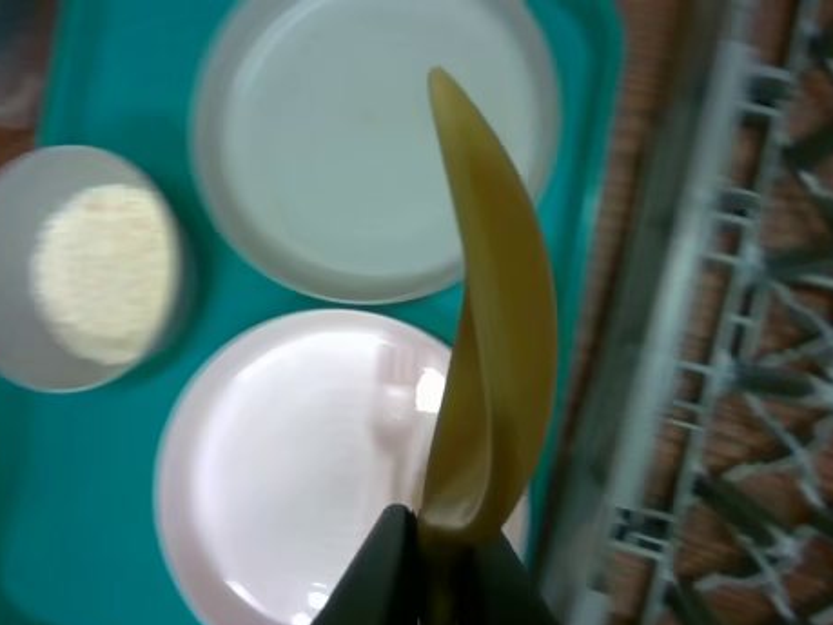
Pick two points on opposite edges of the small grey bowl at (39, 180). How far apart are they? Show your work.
Real span ≈ 11.7 cm
Edge pixels: (12, 163), (119, 376)
Span in pixels = √((119 − 12)² + (376 − 163)²) = 238 px
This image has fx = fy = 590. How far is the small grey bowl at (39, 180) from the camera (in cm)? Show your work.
Depth = focal length × real span ÷ span in pixels = 590 × 11.7 ÷ 238 = 29.0 cm
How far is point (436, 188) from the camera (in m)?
0.304
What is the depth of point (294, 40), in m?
0.317
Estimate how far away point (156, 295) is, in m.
0.312
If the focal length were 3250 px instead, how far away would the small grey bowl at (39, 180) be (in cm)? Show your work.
Depth = focal length × real span ÷ span in pixels = 3250 × 11.7 ÷ 238 = 159.8 cm
